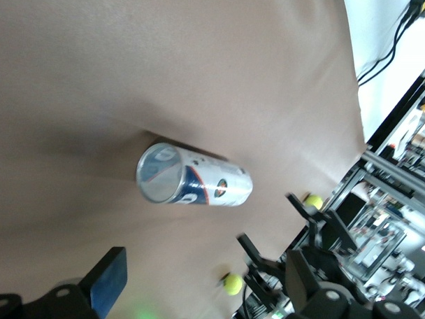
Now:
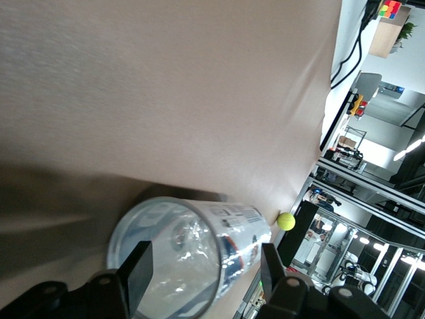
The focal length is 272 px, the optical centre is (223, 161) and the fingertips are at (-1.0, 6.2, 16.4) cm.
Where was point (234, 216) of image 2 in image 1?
[208, 163]
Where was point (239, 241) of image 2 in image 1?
[204, 177]
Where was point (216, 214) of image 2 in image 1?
[191, 156]
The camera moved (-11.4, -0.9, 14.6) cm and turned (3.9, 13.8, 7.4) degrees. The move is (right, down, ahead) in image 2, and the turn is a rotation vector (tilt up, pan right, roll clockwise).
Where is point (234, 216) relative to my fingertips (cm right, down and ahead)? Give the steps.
Match in image 1: (208, 163)
Lens distortion: small
Without the rotation = (208, 163) rotated by (-3.9, -13.8, -7.4) degrees = (142, 188)
Shift in x = 142 - 234 = -92 px
Pixels from centre = 142 - 223 = -81 px
Depth = (focal length * move right - pixels from centre * move ahead) / shift = (272 * (-11.4) - (-81) * 14.6) / (-92) = (-3100.8 - (-1182.6)) / (-92) = -1918.2 / (-92) = 20.9 cm
Right of the camera = (x - centre x) * depth / focal length = (234 - 223) * 20.9 / 272 = 0.8 cm
Down from the camera = (y - centre y) * depth / focal length = (216 - 161) * 20.9 / 272 = 4.2 cm
From the fingertips = (right, down, depth) - fingertips = (0.8, 4.2, 20.9) - (-1.0, 6.2, 16.4) = (1.8, -2.0, 4.5) cm
Between the fingers? no
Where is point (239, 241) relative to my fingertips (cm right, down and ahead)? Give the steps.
Match in image 1: (204, 177)
Lens distortion: small
Without the rotation = (204, 177) rotated by (-3.9, -13.8, -7.4) degrees = (139, 204)
Shift in x = 139 - 239 = -100 px
Pixels from centre = 139 - 223 = -84 px
Depth = (focal length * move right - pixels from centre * move ahead) / shift = (272 * (-11.4) - (-84) * 14.6) / (-100) = (-3100.8 - (-1226.4)) / (-100) = -1874.4 / (-100) = 18.7 cm
Right of the camera = (x - centre x) * depth / focal length = (239 - 223) * 18.7 / 272 = 1.1 cm
Down from the camera = (y - centre y) * depth / focal length = (241 - 161) * 18.7 / 272 = 5.5 cm
From the fingertips = (right, down, depth) - fingertips = (1.1, 5.5, 18.7) - (-1.0, 6.2, 16.4) = (2.1, -0.7, 2.3) cm
Between the fingers? no
